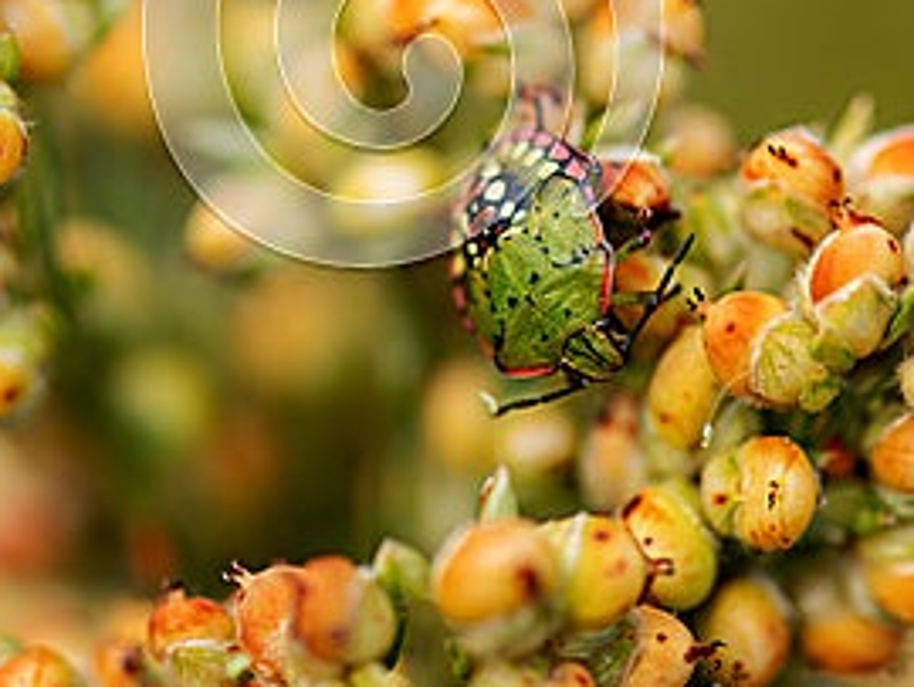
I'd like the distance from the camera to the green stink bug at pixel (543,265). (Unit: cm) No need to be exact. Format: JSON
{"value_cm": 13}

